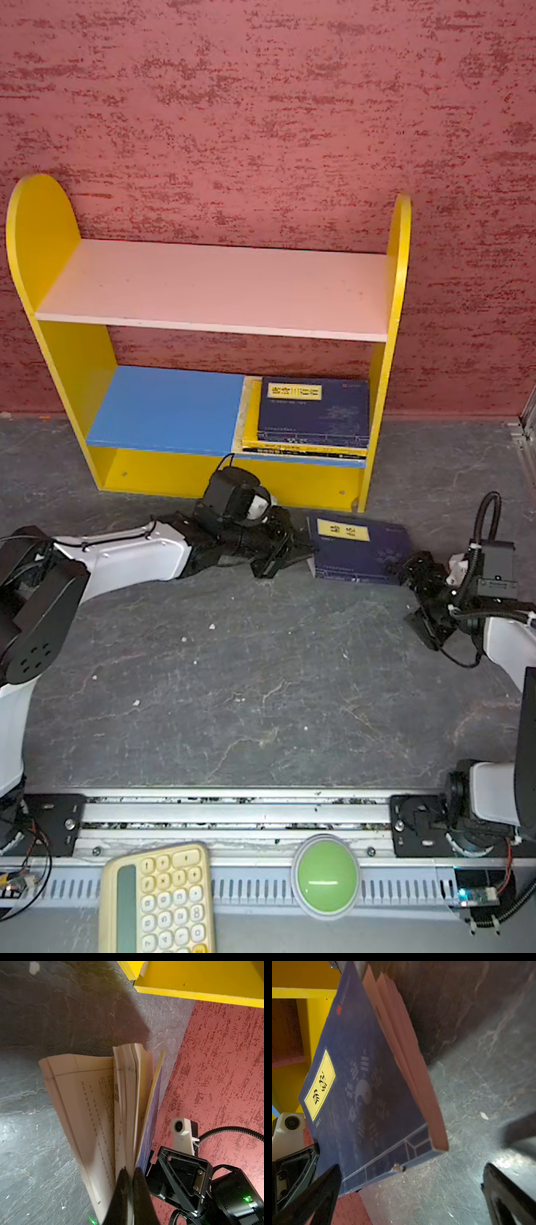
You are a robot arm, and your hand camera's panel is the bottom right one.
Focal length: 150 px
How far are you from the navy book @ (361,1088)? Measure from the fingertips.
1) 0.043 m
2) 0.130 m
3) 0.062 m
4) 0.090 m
3) 0.062 m

